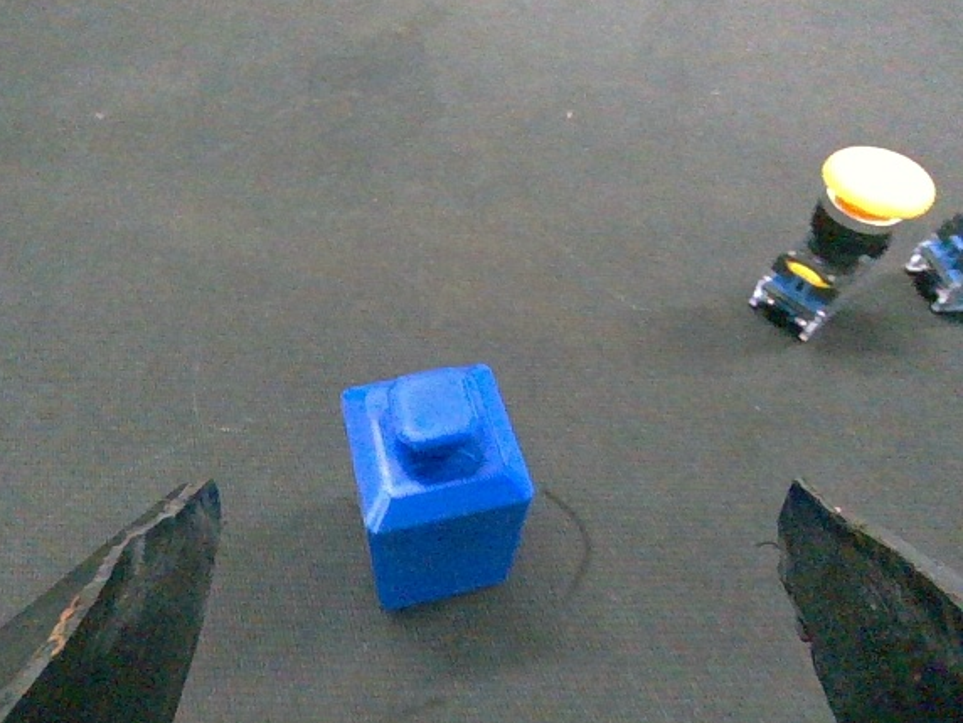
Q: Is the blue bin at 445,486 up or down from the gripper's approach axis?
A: down
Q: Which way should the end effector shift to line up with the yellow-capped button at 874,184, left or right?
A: right
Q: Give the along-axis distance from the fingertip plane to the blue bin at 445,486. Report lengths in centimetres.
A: 6.1
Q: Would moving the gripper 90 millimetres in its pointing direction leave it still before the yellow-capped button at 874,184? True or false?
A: True
